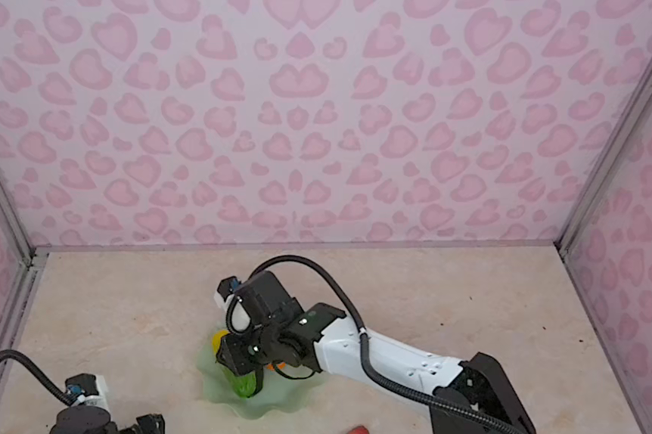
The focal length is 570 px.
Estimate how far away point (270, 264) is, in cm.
85.1
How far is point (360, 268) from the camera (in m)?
1.197
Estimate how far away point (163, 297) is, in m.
1.154
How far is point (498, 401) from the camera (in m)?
0.577
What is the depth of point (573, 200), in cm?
119.2
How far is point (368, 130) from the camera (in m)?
1.061
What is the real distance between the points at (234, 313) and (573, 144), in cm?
75.1
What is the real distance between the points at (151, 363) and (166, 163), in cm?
38.9
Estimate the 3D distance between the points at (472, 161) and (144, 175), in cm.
64.8
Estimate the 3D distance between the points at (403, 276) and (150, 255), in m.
0.545
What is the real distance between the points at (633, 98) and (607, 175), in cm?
15.2
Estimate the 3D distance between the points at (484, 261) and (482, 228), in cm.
8.0
